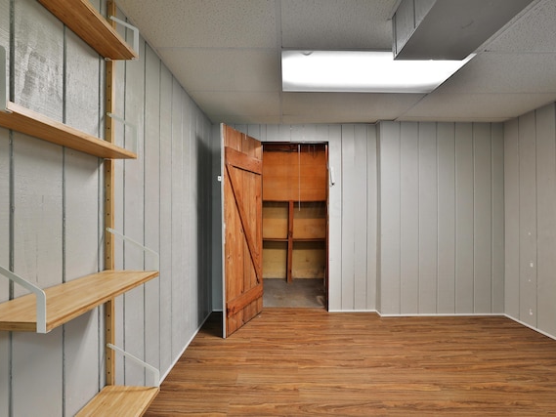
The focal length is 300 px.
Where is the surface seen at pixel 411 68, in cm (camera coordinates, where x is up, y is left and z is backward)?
(89, -86, -193)

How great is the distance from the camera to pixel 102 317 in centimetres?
133

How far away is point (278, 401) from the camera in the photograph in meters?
1.85

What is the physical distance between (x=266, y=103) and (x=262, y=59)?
82 cm

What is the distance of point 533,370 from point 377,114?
2.44 meters

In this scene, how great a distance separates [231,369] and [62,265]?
4.99 ft

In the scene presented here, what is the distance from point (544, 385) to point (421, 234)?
1.59 metres

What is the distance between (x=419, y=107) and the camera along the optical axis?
2839mm

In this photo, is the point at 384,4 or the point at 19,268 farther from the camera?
the point at 384,4

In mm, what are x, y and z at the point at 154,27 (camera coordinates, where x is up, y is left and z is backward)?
(969, 658, -1640)

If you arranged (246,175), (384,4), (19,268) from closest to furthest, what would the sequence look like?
(19,268)
(384,4)
(246,175)

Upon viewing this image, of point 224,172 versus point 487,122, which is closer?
point 224,172

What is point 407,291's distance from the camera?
10.8 feet

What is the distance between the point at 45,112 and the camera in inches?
40.6

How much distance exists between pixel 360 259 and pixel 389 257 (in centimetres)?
32

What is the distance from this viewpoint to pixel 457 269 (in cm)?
330

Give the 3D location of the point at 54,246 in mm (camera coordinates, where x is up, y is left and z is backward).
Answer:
(-133, 780, -1074)

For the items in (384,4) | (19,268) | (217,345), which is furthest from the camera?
(217,345)

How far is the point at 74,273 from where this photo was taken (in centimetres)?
117

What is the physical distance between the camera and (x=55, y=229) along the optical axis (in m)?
1.08

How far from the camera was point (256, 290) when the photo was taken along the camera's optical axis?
331 centimetres

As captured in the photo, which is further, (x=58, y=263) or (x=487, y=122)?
(x=487, y=122)

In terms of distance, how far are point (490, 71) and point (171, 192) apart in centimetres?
239
